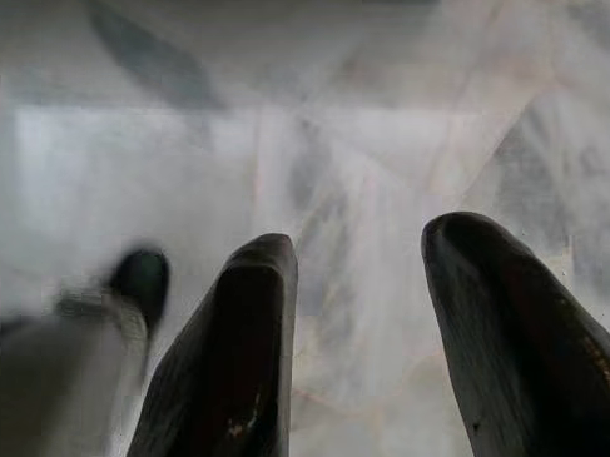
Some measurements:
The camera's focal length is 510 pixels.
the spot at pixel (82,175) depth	61.4 cm.
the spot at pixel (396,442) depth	76.8 cm.
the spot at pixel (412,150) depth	74.1 cm.
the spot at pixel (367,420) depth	74.9 cm.
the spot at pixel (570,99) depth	82.6 cm.
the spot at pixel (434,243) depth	9.5 cm.
